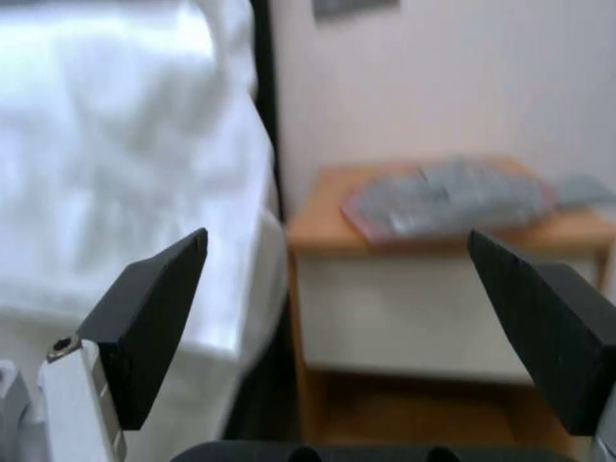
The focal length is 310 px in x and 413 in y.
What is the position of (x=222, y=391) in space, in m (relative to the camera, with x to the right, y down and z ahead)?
(-0.076, 0.106, 0.275)

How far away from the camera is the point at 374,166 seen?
0.699 m

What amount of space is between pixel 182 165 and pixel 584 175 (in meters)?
0.788

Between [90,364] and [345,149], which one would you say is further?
[345,149]

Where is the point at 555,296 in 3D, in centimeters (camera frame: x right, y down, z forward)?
(6.4, 1.3, 8.1)

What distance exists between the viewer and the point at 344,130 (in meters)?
0.708

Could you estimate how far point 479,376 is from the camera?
43.1cm

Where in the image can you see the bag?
[449,199]

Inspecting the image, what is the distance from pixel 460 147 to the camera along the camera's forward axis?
67.0cm

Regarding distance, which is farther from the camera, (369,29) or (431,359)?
(369,29)

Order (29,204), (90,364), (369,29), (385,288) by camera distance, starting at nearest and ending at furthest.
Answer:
(90,364) → (29,204) → (385,288) → (369,29)

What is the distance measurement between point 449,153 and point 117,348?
713 millimetres

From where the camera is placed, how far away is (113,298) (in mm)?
83

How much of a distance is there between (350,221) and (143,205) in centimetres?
30.4

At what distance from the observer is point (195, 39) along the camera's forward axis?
0.177 m

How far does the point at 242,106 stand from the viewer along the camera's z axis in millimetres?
192

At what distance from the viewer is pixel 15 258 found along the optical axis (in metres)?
0.130

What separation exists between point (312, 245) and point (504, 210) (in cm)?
22.3
